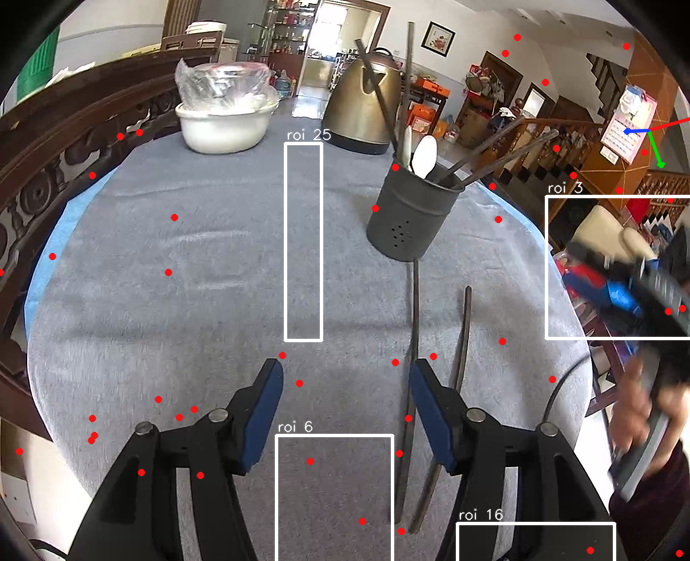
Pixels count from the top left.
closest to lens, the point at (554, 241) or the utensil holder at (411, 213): The utensil holder at (411, 213).
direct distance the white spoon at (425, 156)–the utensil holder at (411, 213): 7cm.
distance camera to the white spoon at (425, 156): 24cm.
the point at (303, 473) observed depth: 13cm.
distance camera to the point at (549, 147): 208cm.
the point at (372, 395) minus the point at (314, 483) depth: 5cm.
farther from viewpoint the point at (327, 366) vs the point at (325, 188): The point at (325, 188).
